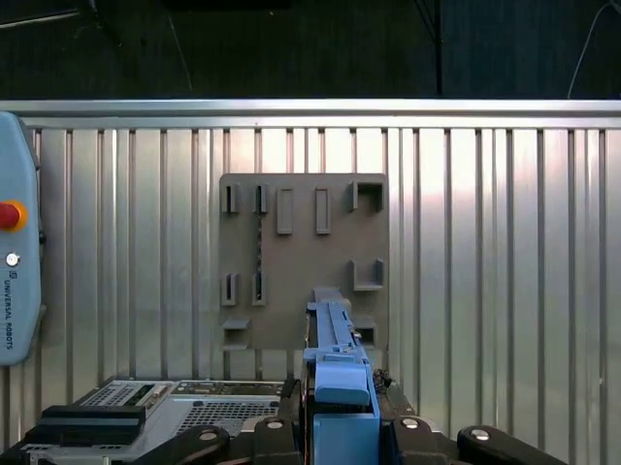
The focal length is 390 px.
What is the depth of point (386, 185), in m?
0.470
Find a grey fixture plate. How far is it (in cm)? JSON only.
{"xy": [302, 263], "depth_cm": 46.9}
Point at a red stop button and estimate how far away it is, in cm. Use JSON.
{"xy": [8, 216], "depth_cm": 41.8}
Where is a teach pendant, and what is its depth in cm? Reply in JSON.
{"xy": [19, 281], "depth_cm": 43.4}
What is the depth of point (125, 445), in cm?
32.2
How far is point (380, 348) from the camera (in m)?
0.476
